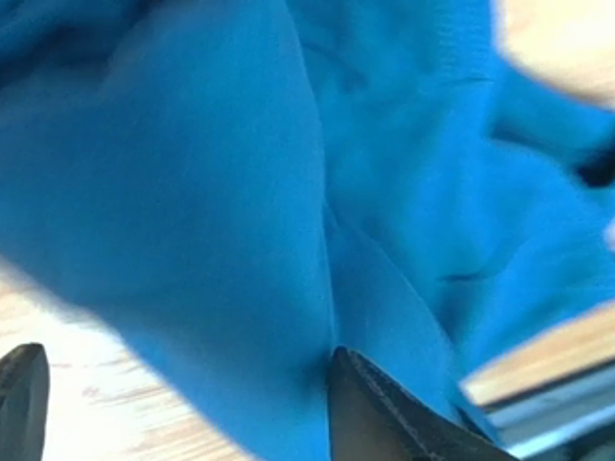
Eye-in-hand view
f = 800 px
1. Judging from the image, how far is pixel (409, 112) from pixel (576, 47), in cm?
6.4 centimetres.
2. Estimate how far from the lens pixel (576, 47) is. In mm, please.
245 millimetres.
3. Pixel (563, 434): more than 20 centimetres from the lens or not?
Yes.
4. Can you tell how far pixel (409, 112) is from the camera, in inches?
8.4 inches.
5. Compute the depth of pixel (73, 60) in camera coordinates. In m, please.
0.152 metres.
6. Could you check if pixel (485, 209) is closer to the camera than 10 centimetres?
No.
